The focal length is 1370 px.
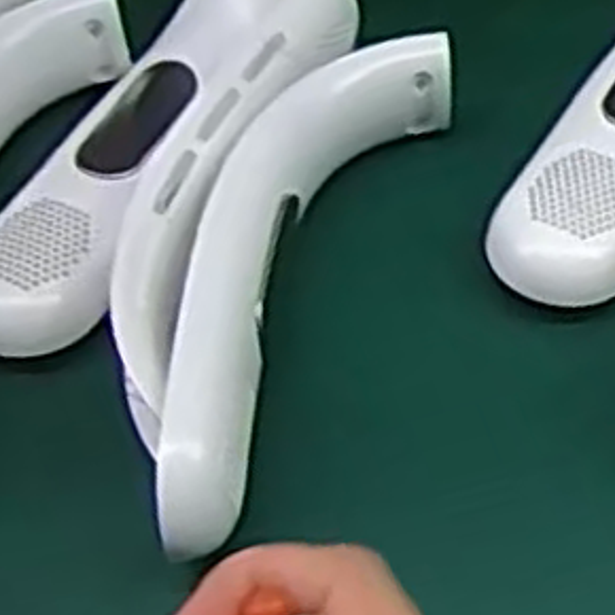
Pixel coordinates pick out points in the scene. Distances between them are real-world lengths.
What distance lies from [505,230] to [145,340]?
5.05 inches

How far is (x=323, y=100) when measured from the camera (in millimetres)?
468

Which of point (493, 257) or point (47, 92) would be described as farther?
point (47, 92)

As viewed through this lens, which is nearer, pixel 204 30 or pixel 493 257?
pixel 493 257

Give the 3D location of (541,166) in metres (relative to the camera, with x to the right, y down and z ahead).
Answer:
(0.080, -0.048, 0.466)

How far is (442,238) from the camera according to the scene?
1.536 ft

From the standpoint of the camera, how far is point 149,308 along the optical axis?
41.6 cm

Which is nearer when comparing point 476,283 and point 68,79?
point 476,283

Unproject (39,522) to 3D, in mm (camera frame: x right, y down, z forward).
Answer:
(-84, 67, 426)

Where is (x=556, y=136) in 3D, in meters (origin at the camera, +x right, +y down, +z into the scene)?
(0.087, -0.059, 0.477)

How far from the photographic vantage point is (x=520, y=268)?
17.67 inches

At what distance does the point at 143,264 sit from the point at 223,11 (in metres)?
0.13

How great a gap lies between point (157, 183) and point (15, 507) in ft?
0.37

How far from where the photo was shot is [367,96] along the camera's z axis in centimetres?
47.8

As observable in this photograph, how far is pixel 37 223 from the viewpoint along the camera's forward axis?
466mm

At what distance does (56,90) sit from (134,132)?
0.135 feet

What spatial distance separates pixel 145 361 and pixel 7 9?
16.3 cm

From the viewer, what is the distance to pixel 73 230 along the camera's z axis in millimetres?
464

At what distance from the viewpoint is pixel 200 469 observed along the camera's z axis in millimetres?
391

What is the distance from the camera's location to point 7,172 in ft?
1.62

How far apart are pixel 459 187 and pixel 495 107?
45 millimetres
